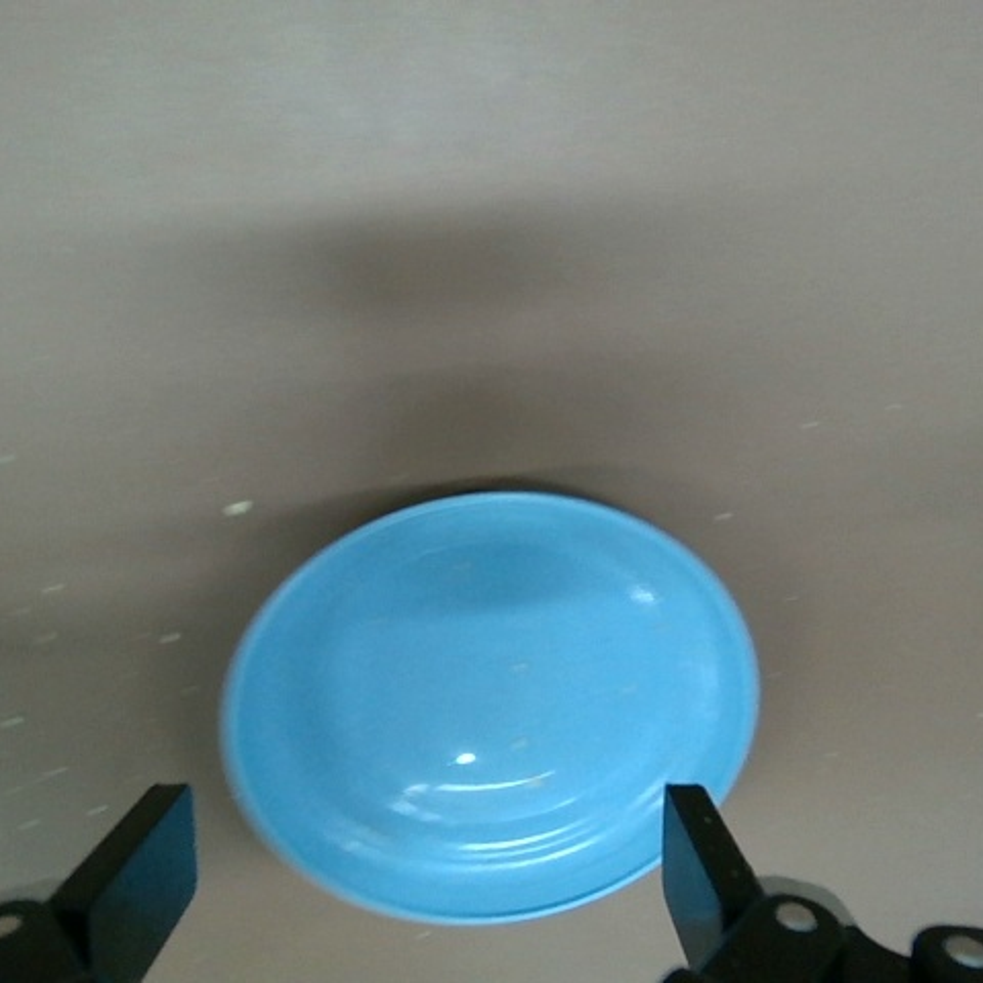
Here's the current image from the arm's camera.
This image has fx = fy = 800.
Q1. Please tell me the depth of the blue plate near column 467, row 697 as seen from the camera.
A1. 31.7 centimeters.

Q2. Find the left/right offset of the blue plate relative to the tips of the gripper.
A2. 0.4 centimeters to the right.

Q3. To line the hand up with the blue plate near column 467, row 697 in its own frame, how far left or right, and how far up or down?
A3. 0.4 centimeters to the right, 3.0 centimeters down.

